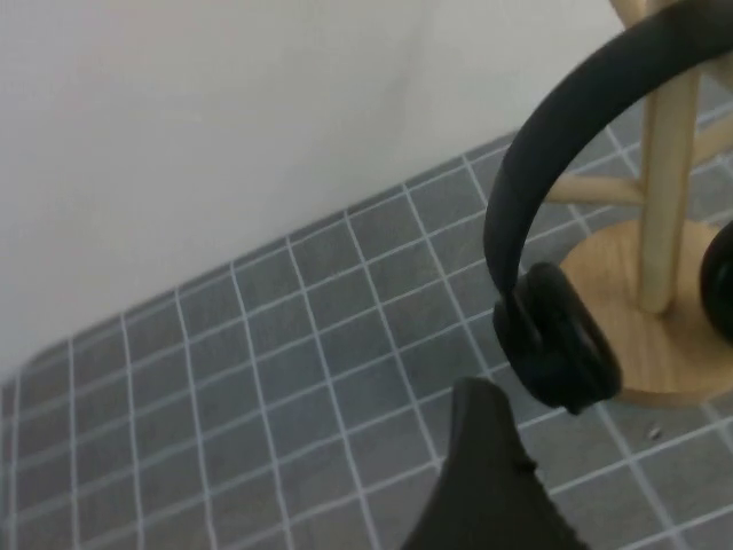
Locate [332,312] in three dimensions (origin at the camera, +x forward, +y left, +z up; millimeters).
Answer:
(485, 18, -20)

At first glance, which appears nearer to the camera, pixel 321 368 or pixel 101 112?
pixel 101 112

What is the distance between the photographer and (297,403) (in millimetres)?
453

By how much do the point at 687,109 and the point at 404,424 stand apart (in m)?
0.238

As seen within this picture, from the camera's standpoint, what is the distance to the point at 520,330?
30.8 cm

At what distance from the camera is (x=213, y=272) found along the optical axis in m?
0.546

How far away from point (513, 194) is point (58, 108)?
0.286m

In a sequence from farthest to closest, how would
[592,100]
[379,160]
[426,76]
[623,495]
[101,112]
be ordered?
1. [379,160]
2. [426,76]
3. [101,112]
4. [623,495]
5. [592,100]

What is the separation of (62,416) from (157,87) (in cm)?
26.1

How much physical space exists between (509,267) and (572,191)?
5.9 centimetres

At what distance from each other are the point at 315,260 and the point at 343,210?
0.157 feet

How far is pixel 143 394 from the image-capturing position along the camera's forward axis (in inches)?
19.86

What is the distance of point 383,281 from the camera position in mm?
485

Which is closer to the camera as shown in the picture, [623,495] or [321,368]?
[623,495]

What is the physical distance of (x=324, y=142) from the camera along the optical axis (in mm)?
481

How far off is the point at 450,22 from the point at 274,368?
0.828 ft

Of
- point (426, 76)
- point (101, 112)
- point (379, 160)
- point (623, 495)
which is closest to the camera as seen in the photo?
point (623, 495)

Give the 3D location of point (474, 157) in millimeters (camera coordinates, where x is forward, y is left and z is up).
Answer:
(519, -86, 94)

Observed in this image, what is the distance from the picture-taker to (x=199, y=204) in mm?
493

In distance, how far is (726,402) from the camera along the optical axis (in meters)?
0.362

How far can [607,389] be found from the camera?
0.991ft

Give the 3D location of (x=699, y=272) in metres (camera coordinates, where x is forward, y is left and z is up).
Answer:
(0.366, -0.178, 0.006)

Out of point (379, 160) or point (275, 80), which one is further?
point (379, 160)
